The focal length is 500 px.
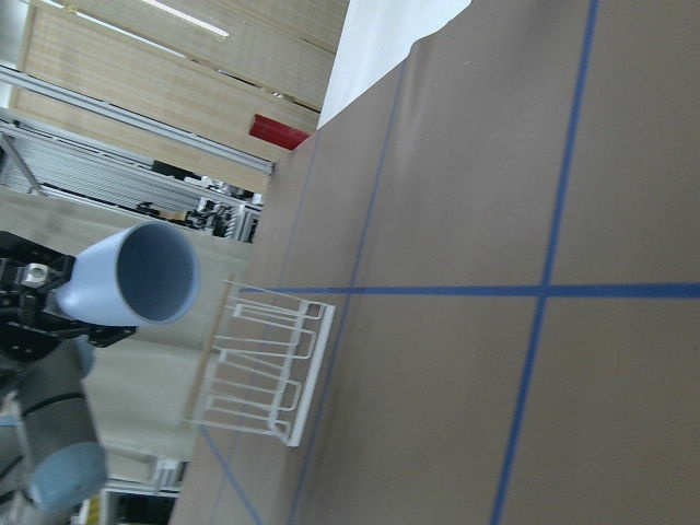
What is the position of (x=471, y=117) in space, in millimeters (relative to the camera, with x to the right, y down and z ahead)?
(147, -173, 608)

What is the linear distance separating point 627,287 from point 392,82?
0.617 meters

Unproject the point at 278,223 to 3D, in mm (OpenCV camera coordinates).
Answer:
(-187, -96, 1311)

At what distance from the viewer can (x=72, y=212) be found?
6.150 feet

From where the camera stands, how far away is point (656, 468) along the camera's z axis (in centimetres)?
30.6

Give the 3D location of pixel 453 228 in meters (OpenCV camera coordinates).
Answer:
(0.119, -0.038, 0.583)

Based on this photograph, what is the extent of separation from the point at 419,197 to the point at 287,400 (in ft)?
1.505

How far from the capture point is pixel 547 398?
1.295 feet

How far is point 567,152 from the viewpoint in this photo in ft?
1.470

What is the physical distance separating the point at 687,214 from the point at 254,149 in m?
1.784

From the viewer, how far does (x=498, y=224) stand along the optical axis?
511mm

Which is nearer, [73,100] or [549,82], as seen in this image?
[549,82]

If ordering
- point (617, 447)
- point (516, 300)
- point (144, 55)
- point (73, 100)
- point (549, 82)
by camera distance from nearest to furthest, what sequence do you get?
point (617, 447), point (516, 300), point (549, 82), point (73, 100), point (144, 55)

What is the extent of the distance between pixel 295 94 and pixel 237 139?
28.9 centimetres

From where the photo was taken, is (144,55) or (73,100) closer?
(73,100)

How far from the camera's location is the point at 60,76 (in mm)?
1734

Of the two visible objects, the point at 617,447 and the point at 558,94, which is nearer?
the point at 617,447

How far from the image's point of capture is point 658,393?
316mm

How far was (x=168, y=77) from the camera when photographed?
1.835 metres

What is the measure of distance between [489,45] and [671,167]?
0.330 metres

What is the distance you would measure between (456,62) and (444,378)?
0.422 metres

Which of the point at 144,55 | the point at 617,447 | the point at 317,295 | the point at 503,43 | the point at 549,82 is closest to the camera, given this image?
the point at 617,447

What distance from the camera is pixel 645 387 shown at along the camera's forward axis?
0.325m
